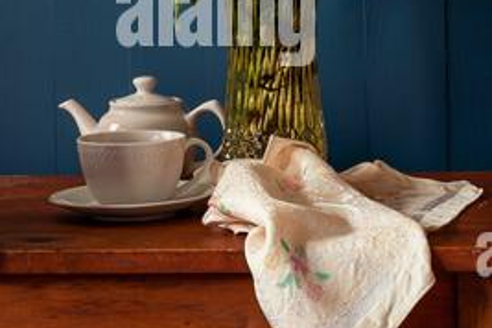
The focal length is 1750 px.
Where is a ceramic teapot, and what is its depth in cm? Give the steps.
Location: (144, 113)
Edges: (61, 109), (222, 111)
Size in pixels = √((222 - 61)² + (111 - 109)²) = 161 px
Real size ≈ 16.4 cm
Distance = focal length × real size / size in pixels = 1750 × 16.4 / 161 = 178.3 cm
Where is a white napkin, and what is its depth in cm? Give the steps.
Location: (334, 249)
Edges: (223, 164), (411, 308)
Size in pixels = √((411 - 223)² + (308 - 164)²) = 237 px
Real size ≈ 20.2 cm
Distance = focal length × real size / size in pixels = 1750 × 20.2 / 237 = 149.2 cm
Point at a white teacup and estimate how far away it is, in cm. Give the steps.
Location: (135, 164)
Edges: (83, 170), (212, 155)
Size in pixels = √((212 - 83)² + (170 - 155)²) = 130 px
Real size ≈ 12.0 cm
Distance = focal length × real size / size in pixels = 1750 × 12.0 / 130 = 161.5 cm
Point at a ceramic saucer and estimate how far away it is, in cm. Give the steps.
Location: (128, 210)
Edges: (48, 201), (207, 199)
Size in pixels = √((207 - 48)² + (201 - 199)²) = 159 px
Real size ≈ 14.7 cm
Distance = focal length × real size / size in pixels = 1750 × 14.7 / 159 = 161.8 cm
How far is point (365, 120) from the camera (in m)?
2.03
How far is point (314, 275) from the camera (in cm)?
148.7
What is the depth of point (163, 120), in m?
1.79
